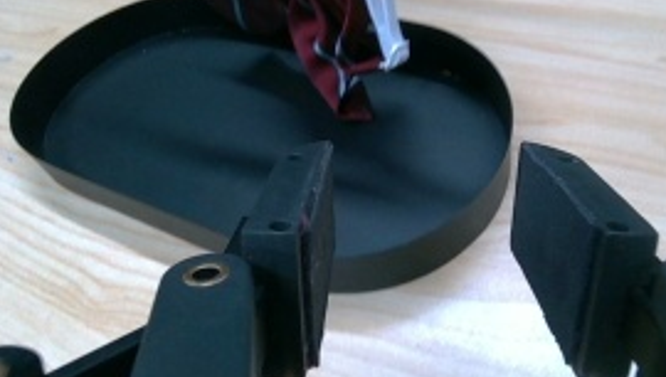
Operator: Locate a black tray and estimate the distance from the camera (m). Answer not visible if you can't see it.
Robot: (x=440, y=230), 0.21 metres
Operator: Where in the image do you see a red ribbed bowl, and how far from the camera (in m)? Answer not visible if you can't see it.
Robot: not visible
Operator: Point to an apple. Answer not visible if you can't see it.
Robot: not visible
